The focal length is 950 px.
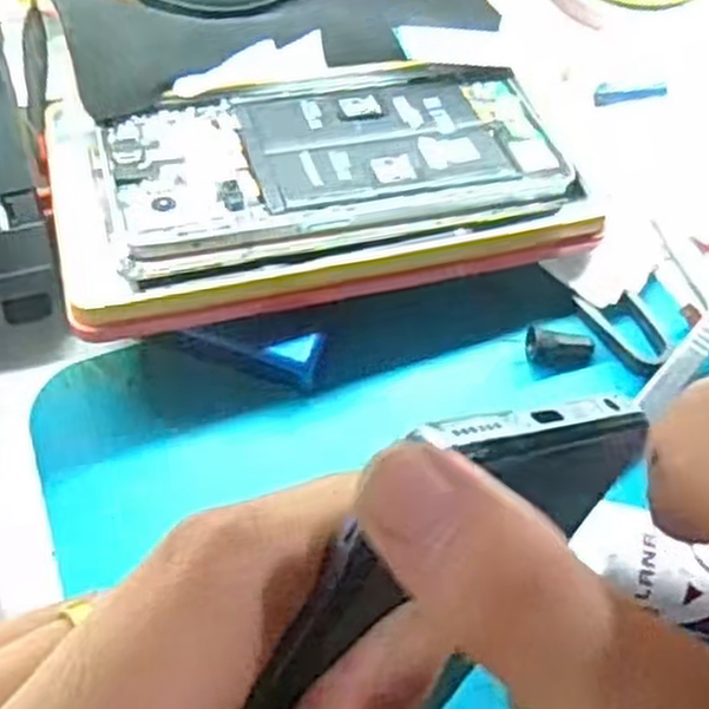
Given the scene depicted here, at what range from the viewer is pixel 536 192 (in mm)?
327

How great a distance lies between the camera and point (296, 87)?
0.351 metres

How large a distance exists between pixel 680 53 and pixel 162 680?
330mm

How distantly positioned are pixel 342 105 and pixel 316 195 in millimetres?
52

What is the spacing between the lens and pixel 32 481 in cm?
30.1

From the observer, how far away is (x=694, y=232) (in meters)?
0.340

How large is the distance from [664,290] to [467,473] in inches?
9.38

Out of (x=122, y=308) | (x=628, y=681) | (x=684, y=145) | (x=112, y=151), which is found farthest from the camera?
(x=684, y=145)

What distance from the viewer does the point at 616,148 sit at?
0.352m

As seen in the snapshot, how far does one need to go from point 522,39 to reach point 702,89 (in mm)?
72

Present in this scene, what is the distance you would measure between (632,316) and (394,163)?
0.097 metres

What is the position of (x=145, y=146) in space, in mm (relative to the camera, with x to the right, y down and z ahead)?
(-72, -72, 324)

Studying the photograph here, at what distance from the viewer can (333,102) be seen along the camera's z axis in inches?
13.64

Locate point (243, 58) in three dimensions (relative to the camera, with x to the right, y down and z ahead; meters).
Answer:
(-0.040, -0.108, 0.338)

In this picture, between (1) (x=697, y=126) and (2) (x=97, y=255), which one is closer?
(2) (x=97, y=255)

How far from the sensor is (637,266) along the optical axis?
13.16 inches

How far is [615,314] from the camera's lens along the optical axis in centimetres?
32.2

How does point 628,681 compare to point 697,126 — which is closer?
point 628,681

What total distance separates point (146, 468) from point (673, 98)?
0.786ft

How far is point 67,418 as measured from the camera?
309 millimetres

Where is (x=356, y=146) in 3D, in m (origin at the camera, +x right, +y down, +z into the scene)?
(0.001, -0.073, 0.329)

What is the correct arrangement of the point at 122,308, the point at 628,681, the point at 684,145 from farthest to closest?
the point at 684,145, the point at 122,308, the point at 628,681

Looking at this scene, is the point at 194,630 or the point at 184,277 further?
the point at 184,277
